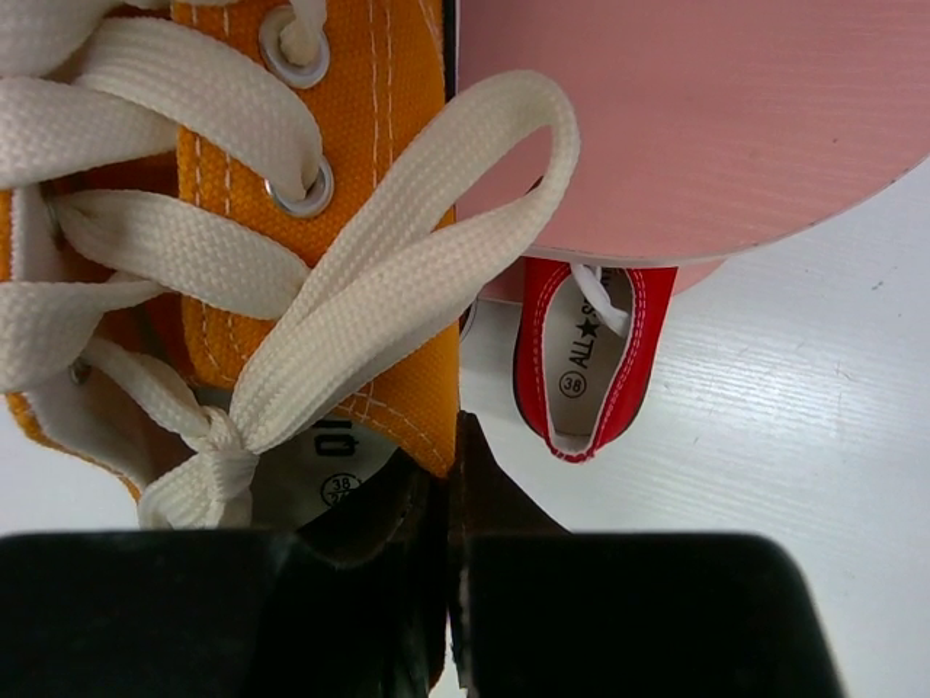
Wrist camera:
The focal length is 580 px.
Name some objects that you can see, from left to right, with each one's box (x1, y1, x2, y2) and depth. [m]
pink round stool: [459, 0, 930, 285]; 0.133 m
red canvas shoe: [514, 259, 677, 462]; 0.248 m

